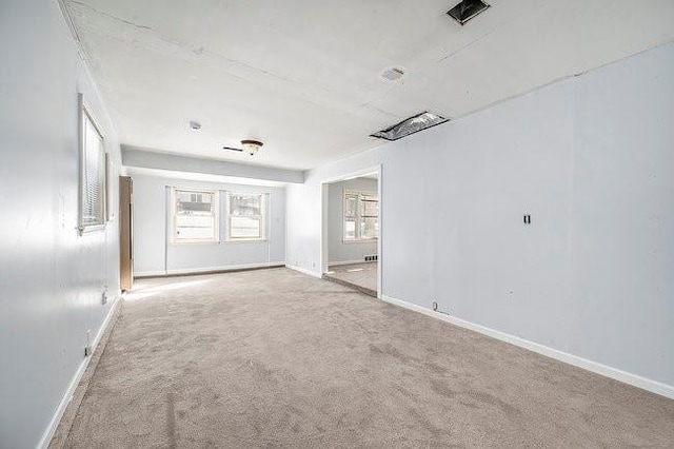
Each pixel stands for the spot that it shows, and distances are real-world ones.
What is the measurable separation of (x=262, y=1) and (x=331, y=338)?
2.90m

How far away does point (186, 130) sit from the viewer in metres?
3.85

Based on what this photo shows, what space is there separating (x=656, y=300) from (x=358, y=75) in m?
2.94

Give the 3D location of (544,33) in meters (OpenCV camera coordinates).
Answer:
(1.43, -1.31, 1.85)

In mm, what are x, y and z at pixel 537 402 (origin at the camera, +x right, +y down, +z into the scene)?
(1406, 1244, 1892)

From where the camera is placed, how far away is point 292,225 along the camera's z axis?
741 cm

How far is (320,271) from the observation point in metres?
6.15

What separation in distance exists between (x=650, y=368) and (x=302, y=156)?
200 inches

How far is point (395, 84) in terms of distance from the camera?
257 cm

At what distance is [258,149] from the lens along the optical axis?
445cm

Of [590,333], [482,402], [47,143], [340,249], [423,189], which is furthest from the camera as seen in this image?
[340,249]

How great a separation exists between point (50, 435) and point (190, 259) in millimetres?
5363

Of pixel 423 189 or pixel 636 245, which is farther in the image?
pixel 423 189

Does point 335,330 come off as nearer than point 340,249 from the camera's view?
Yes

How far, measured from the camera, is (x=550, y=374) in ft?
7.34

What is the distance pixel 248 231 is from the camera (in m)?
7.32

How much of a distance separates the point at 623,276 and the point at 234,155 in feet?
18.3

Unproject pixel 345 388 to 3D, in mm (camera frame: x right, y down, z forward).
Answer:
(67, 1230, 2027)

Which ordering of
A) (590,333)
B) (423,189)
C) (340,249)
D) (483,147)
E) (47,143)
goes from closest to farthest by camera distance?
(47,143) → (590,333) → (483,147) → (423,189) → (340,249)

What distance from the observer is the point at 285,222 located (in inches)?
305

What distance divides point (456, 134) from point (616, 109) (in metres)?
1.41

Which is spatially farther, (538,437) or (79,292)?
(79,292)

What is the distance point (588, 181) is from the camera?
2344mm
